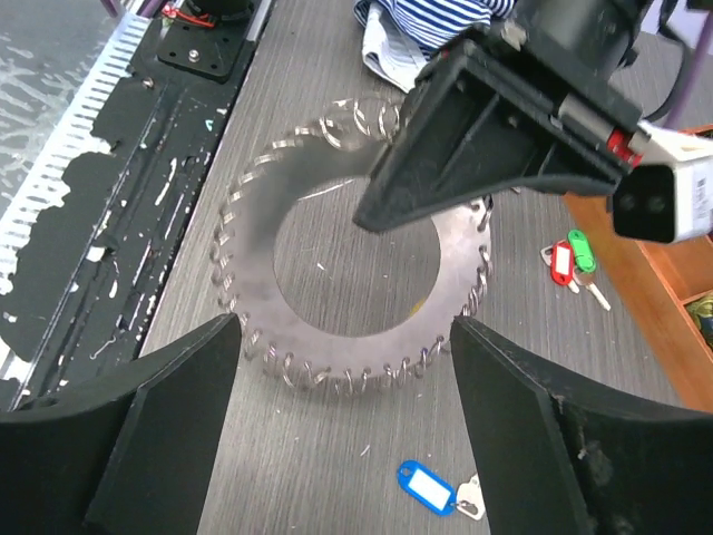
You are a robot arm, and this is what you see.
the surface at 121,146 camera range ... 0.376 m
the surface at 388,283 z-depth ... 0.384 m
distance from camera to the surface at 702,152 ... 0.218 m
the surface at 689,385 range from camera ... 0.393 m
Distance (the surface at 247,52, the surface at 215,342) ... 0.419 m
the surface at 247,52 vs the surface at 215,342 closest ... the surface at 215,342
the surface at 287,67 distance from the surface at 702,152 ... 0.378 m
the surface at 287,67 distance to camera ... 0.461 m
